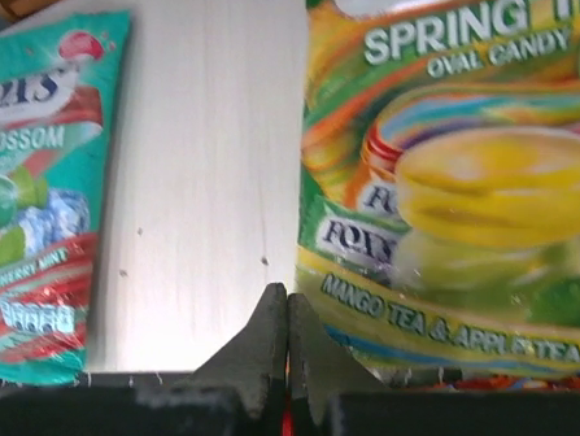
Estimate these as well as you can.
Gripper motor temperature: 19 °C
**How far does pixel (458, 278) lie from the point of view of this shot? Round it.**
13 cm.

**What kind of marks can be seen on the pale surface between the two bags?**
A few small dark spots

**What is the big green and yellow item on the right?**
A bag of oval candy

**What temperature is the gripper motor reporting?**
19 °C

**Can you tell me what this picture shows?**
Two colorful bags of Fox's candy lie on a pale surface, with a dark gripper pointing in from the bottom edge.

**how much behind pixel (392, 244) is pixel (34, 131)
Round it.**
10 cm.

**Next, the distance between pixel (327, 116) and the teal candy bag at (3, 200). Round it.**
17 cm.

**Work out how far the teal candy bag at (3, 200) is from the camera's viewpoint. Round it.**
24 cm.

